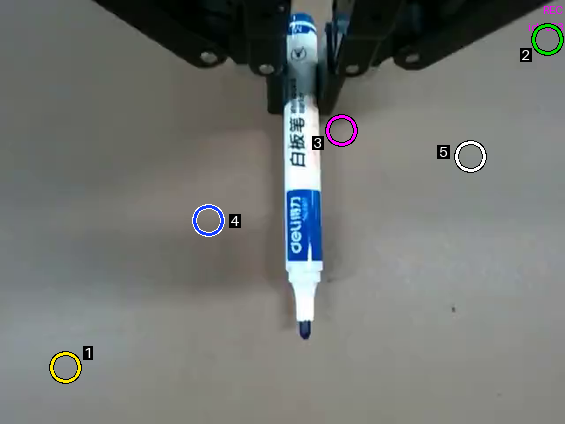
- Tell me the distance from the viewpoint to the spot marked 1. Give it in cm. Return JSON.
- {"value_cm": 14.4}
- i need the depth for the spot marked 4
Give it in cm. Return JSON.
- {"value_cm": 15.5}
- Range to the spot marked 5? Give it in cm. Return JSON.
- {"value_cm": 16.3}
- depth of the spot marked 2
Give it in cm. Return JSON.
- {"value_cm": 17.4}
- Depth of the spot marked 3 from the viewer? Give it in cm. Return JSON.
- {"value_cm": 16.4}
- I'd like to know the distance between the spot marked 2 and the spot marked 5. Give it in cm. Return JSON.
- {"value_cm": 7.7}
